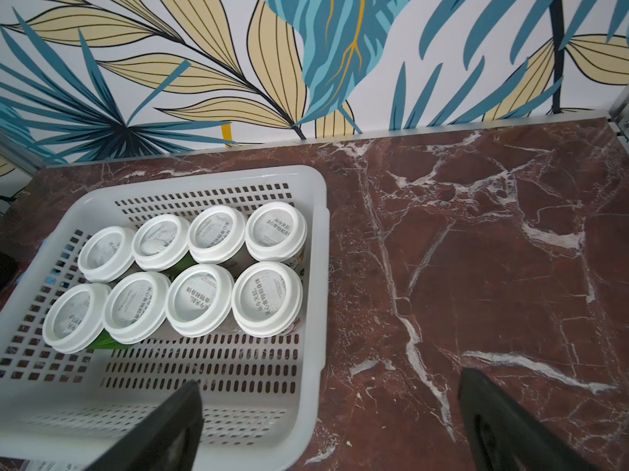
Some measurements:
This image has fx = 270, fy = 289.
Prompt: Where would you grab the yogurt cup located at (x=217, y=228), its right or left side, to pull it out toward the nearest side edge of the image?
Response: left

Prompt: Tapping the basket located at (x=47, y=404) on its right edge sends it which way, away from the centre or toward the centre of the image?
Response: away from the centre

